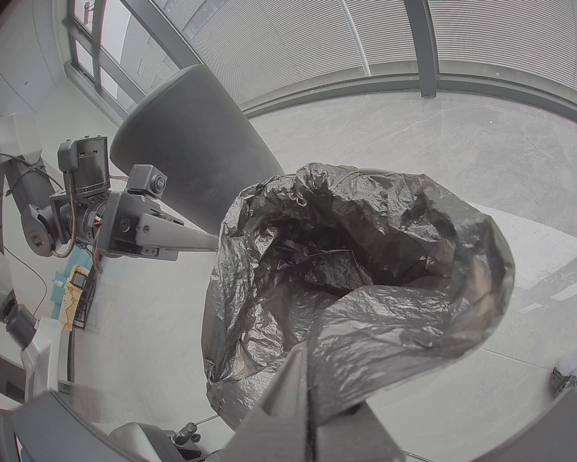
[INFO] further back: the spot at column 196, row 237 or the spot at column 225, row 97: the spot at column 225, row 97
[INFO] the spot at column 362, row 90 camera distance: 77.6 cm
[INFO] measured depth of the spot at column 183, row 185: 38.4 cm
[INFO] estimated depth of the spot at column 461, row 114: 42.3 cm
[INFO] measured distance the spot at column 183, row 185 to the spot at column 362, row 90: 94.3 cm
